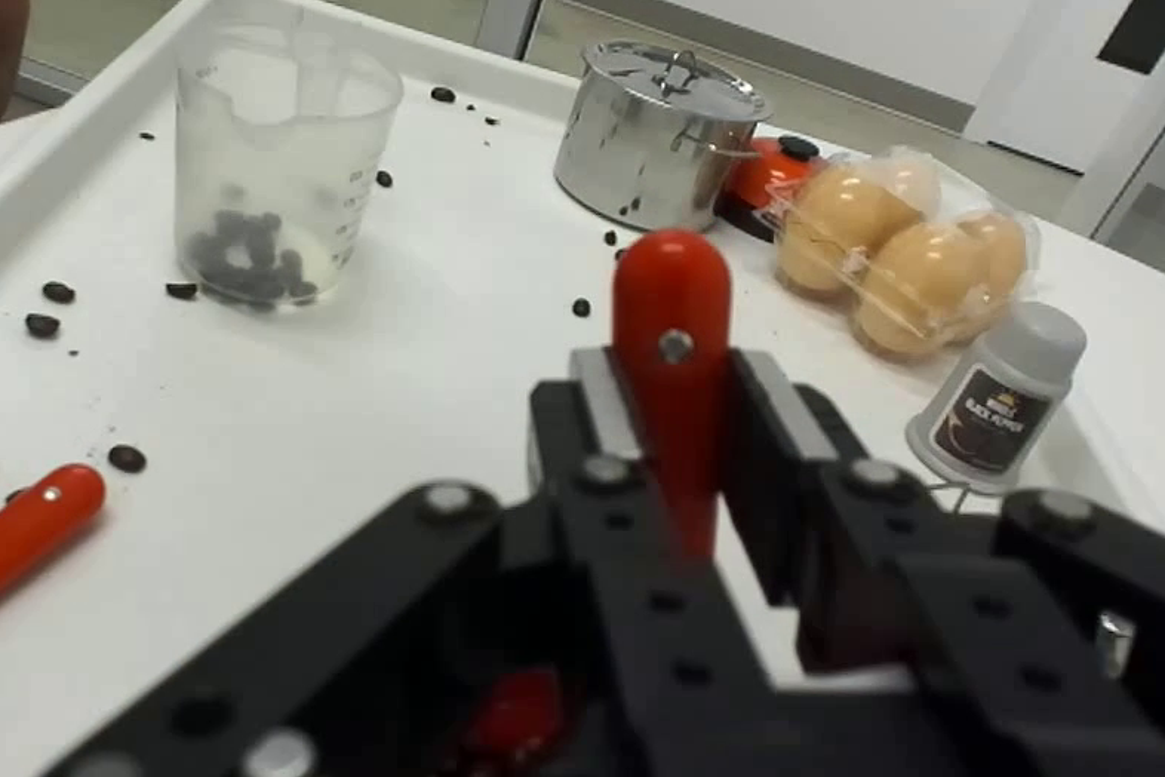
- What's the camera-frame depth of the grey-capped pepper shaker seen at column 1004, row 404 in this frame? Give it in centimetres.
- It's 40.9 cm away.
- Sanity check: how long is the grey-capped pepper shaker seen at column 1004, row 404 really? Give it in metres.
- Somewhere around 0.077 m.
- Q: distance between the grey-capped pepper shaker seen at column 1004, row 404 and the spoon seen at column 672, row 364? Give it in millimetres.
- ~302 mm
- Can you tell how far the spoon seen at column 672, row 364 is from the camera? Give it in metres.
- Close to 0.162 m.
